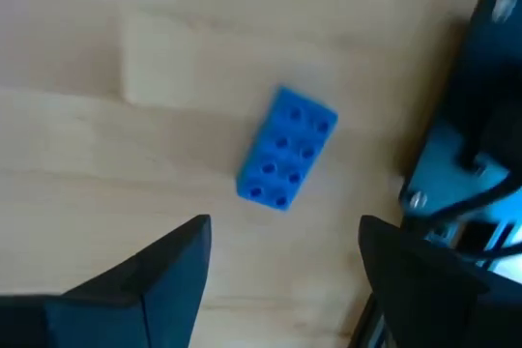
fingertips to the blue block at <286, 148> along approach axis = 0.082 m
